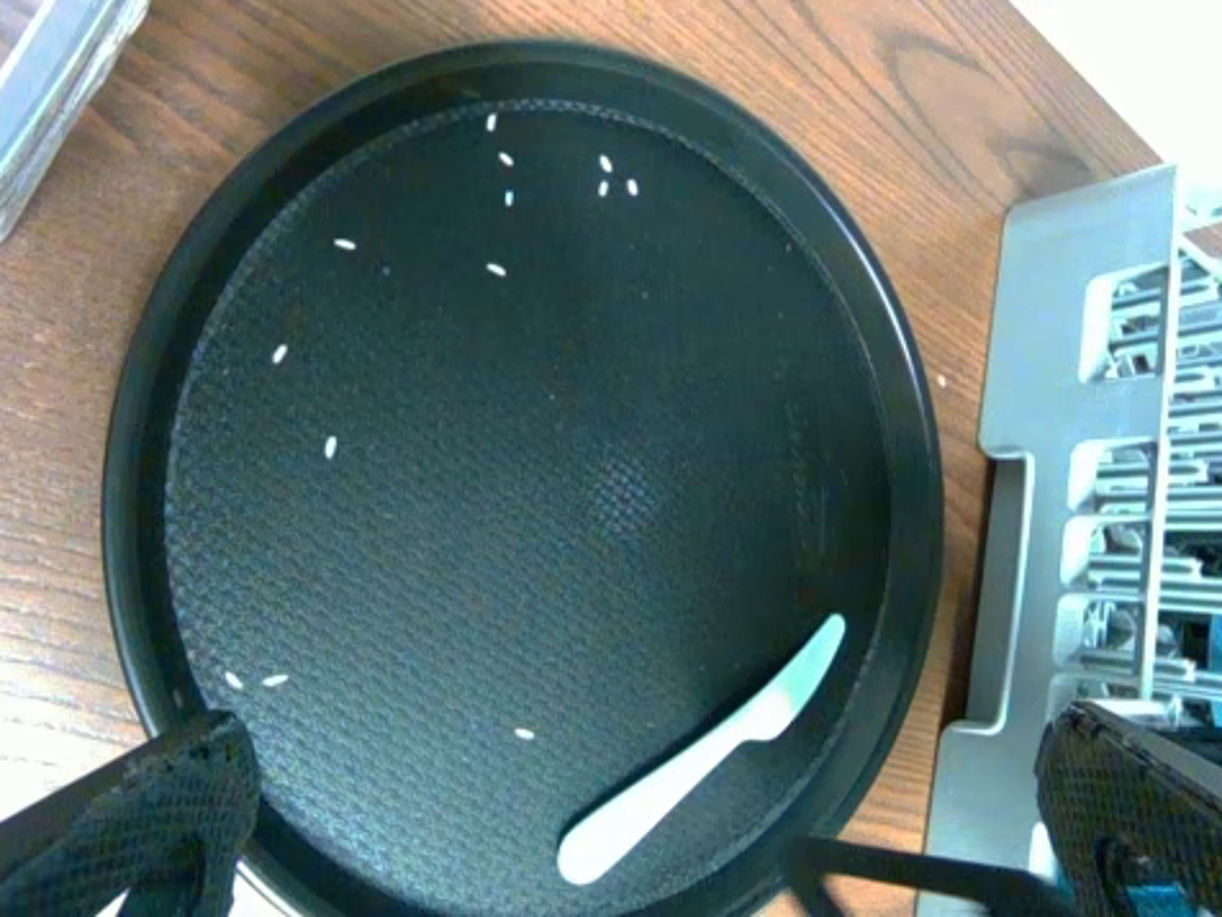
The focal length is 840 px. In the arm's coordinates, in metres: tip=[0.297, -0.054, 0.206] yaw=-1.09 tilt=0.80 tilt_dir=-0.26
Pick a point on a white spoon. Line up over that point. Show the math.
White spoon: at (625, 818)
Where the gripper would land: (275, 614)
Gap right in the image: about 0.131 m
Gap up in the image: about -0.084 m
Image right, in the arm's axes = (cos(yaw), sin(yaw)) = (cos(-1.09), sin(-1.09)) = (0.462, -0.887)
Image up, in the arm's axes = (-sin(yaw), cos(yaw)) = (0.887, 0.462)
Move = gap right * image right + gap up * image up = 0.131 * (0.462, -0.887) + (-0.084) * (0.887, 0.462) = (-0.014, -0.155) m
New position = tip + move = (0.297, -0.054) + (-0.014, -0.155) = (0.283, -0.209) m
Length of the move = sqrt((-0.014)^2 + (-0.155)^2) = 0.156 m
Lined up before the move (within 0.02 m)? 0.156 >= 0.02, so no
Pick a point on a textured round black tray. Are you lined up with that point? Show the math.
Textured round black tray: at (509, 515)
Where the gripper would land: (275, 614)
Gap right in the image: about 0.081 m
Gap up in the image: about 0.034 m
Image right, in the arm's axes = (cos(yaw), sin(yaw)) = (cos(-1.09), sin(-1.09)) = (0.462, -0.887)
Image up, in the arm's axes = (-sin(yaw), cos(yaw)) = (0.887, 0.462)
Move = gap right * image right + gap up * image up = 0.081 * (0.462, -0.887) + 0.034 * (0.887, 0.462) = (0.068, -0.056) m
New position = tip + move = (0.297, -0.054) + (0.068, -0.056) = (0.365, -0.110) m
Length of the move = sqrt(0.068^2 + (-0.056)^2) = 0.088 m
Lined up (within 0.02 m)? 0.088 >= 0.02, so no
